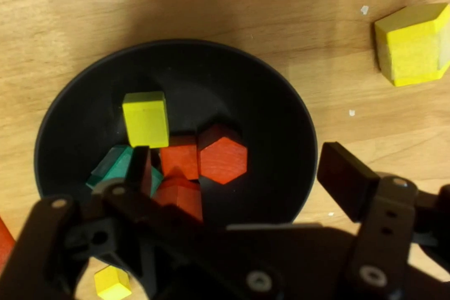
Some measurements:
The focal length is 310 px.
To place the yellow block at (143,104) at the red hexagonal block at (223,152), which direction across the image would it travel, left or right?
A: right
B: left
A: right
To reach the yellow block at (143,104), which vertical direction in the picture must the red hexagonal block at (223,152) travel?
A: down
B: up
B: up
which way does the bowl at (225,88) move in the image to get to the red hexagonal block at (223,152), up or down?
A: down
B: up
A: down
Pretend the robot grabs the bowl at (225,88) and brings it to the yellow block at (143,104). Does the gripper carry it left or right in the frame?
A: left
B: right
A: left
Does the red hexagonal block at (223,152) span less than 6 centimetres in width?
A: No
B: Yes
B: Yes
